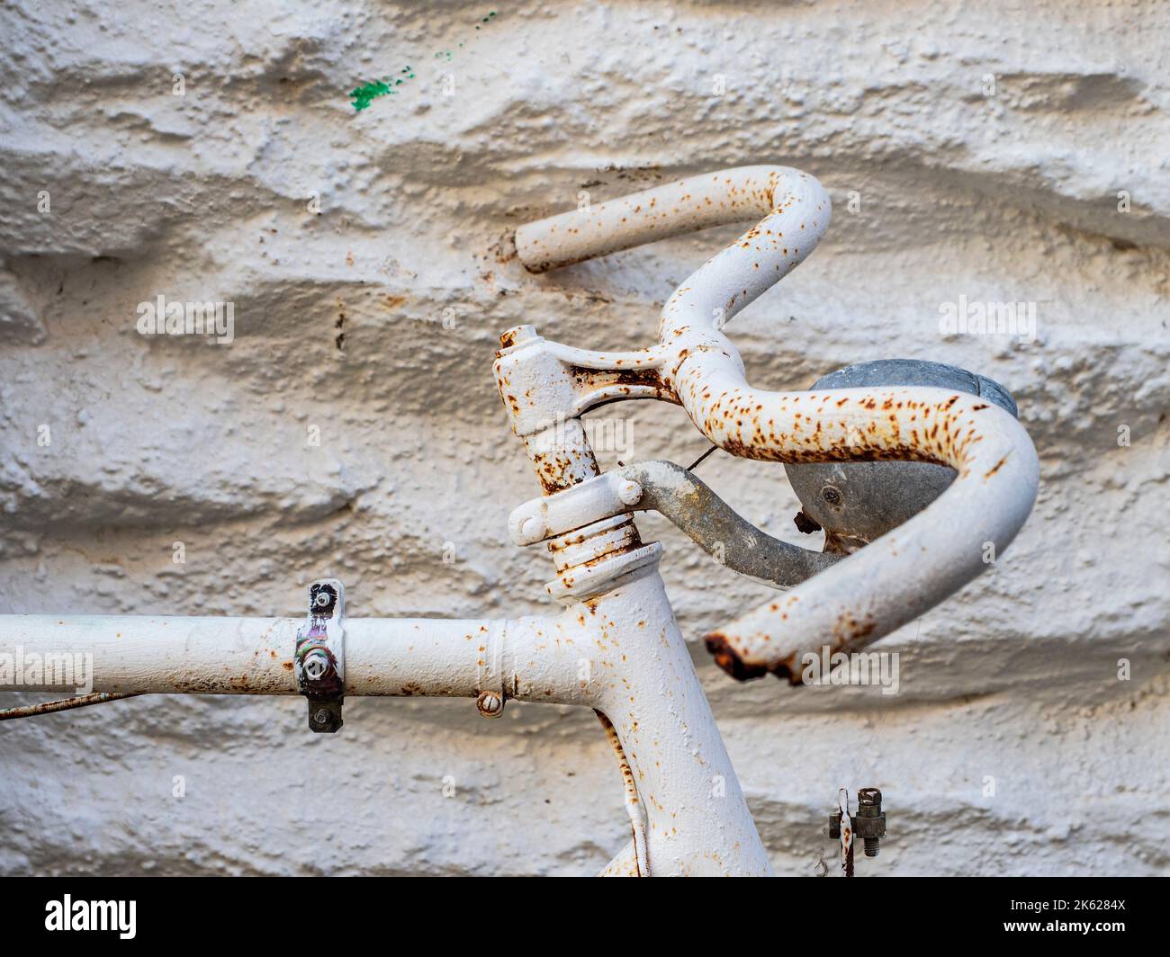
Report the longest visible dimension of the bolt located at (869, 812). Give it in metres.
0.026m
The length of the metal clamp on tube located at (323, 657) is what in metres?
0.055m
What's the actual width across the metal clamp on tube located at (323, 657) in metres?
0.018m
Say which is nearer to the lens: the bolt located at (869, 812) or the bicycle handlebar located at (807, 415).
the bicycle handlebar
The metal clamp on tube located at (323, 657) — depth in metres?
0.630m
